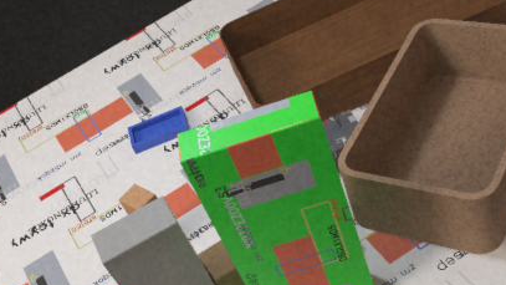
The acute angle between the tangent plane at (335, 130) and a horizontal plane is 0 degrees.
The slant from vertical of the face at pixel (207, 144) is 90 degrees.
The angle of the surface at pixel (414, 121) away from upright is 89 degrees.
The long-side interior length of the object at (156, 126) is 62 millimeters.
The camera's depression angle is 42 degrees.
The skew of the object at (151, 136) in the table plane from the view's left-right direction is 14 degrees.
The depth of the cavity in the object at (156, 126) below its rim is 8 millimeters.
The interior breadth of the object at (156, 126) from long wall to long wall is 29 millimeters.
